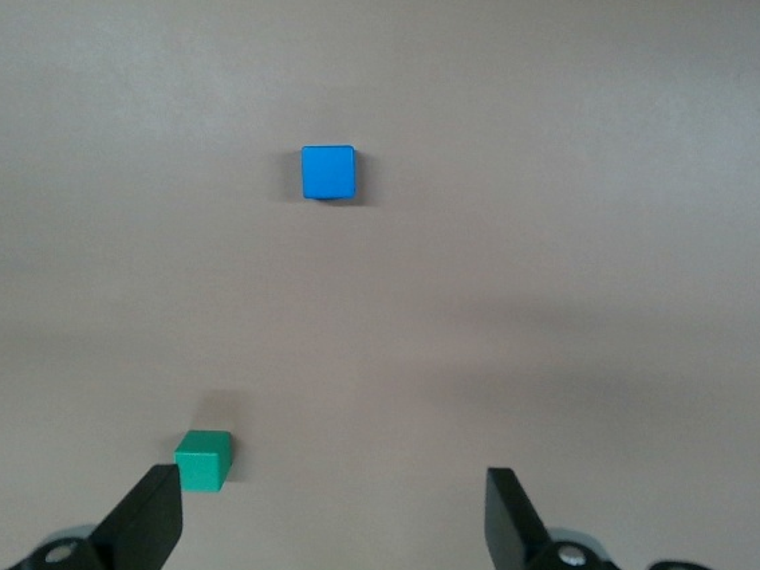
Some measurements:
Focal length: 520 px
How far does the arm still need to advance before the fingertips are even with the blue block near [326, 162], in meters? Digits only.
0.353
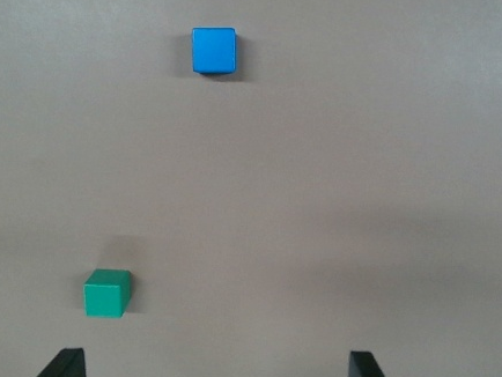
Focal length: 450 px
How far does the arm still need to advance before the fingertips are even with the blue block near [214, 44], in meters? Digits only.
0.380
